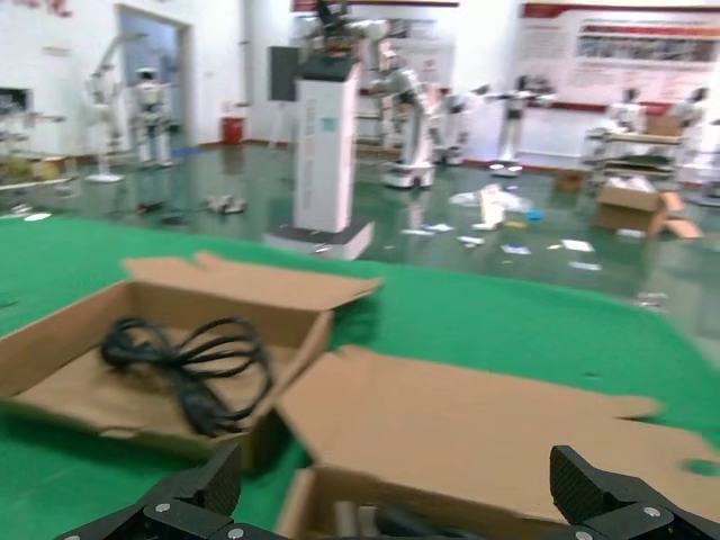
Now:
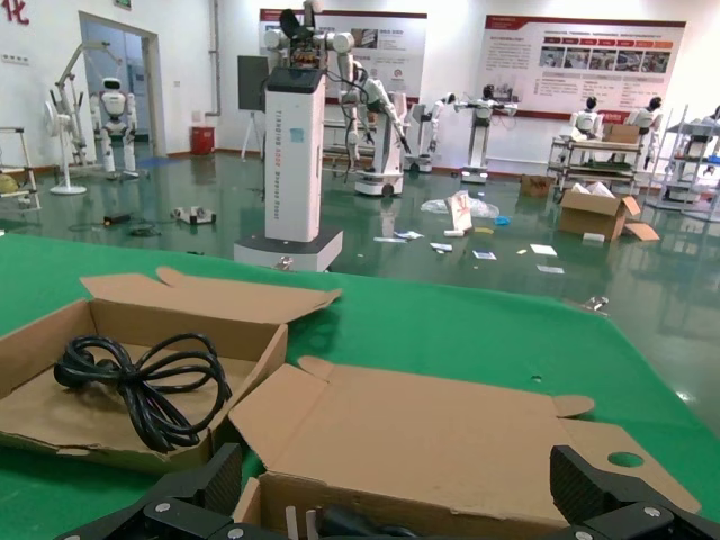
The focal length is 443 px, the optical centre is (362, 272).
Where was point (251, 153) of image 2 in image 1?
[279, 144]
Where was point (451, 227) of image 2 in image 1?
[481, 221]
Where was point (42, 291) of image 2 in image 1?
[83, 273]
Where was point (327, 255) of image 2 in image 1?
[356, 247]
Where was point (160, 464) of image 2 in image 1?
[205, 449]
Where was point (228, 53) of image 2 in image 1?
[260, 44]
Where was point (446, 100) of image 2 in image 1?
[477, 91]
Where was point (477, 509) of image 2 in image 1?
[546, 513]
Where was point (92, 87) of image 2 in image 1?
[128, 78]
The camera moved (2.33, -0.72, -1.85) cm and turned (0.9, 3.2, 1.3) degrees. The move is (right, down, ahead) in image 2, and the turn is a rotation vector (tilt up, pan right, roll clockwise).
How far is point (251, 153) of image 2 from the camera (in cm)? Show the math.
Same point in image 1: (279, 144)
Lens distortion: small
With the camera's turn undone = (279, 144) rotated by (-0.9, -3.2, -1.3) degrees = (251, 152)
Parallax in y = 152 − 153 = -1 px, too small to triangulate
Depth ≈ 704.2 cm
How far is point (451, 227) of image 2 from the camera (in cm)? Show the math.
Same point in image 1: (481, 221)
Lens distortion: small
With the camera's turn undone = (481, 221) rotated by (-0.9, -3.2, -1.3) degrees = (454, 226)
Parallax in x = 454 − 451 = 3 px, too small to triangulate
Depth ≈ 435.0 cm
